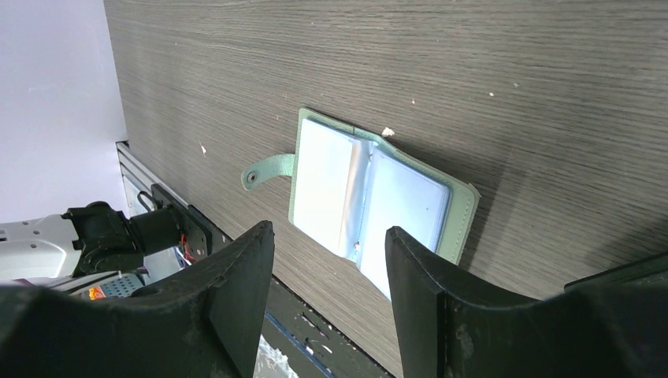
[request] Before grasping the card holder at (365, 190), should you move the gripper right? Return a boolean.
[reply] True
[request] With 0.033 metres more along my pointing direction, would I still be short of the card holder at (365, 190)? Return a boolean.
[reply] True
